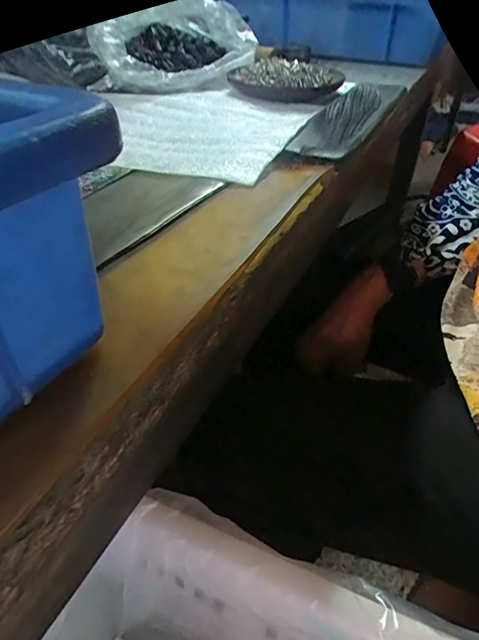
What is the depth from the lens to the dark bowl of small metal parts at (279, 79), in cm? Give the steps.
Edges: (229, 72), (337, 89)
Real size across the line of sight: about 10.9 cm
Apparent size = sqrt((337 - 229)^2 + (89 - 72)^2) = 109 px
Focal length: about 430 px
Depth = focal length * real size / apparent size = 430 * 10.9 / 109 = 43.0 cm
